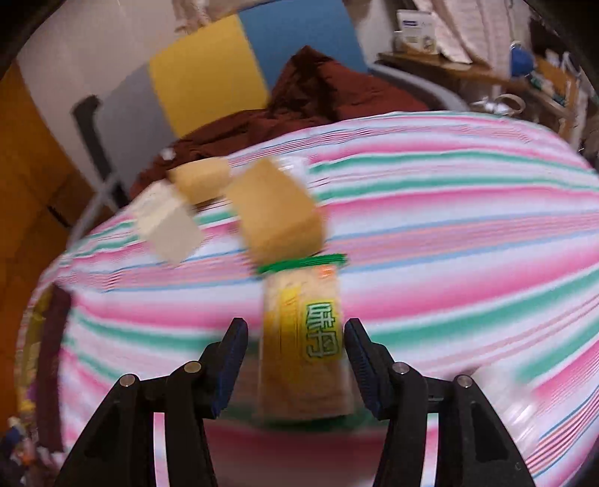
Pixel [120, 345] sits 16.5 cm from the camera.
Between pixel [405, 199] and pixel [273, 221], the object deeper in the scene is pixel [405, 199].
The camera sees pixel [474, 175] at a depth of 16.8 cm.
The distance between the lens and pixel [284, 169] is 16.2 cm.
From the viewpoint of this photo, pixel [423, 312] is 12.2 cm away.
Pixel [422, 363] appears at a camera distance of 10.5 cm.
